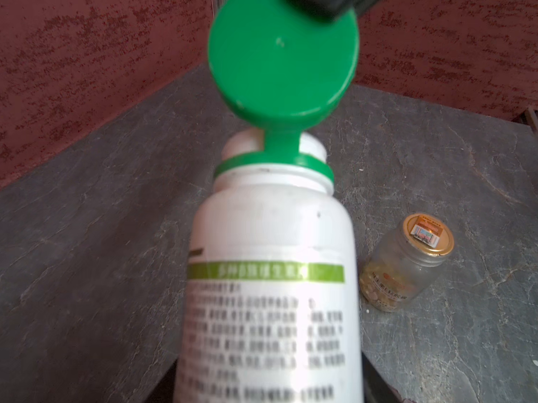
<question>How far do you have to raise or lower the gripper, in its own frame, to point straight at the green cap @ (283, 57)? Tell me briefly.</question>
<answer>You'd move 92 mm up.</answer>
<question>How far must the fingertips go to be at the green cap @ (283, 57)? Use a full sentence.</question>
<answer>The green cap @ (283, 57) is located 92 mm from the end effector's fingertips.</answer>
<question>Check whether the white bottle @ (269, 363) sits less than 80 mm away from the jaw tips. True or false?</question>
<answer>True</answer>
